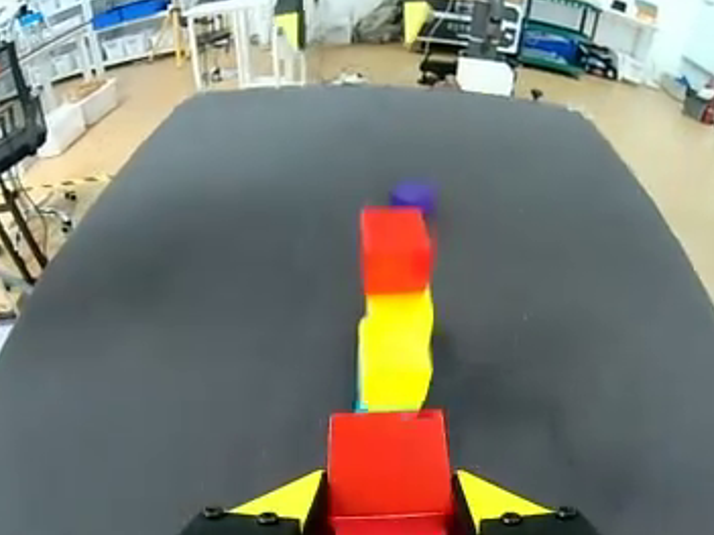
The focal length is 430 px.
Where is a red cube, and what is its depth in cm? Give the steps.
Location: (395, 234)
Edges: (396, 208), (396, 291)
Size in pixels = 291 - 208 = 83 px
Actual size ≈ 4.0 cm
Distance = focal length * actual size / size in pixels = 430 * 4.0 / 83 = 20.7 cm
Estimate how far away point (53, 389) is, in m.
0.247
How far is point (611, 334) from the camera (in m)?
0.321
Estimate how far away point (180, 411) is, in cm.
25.2
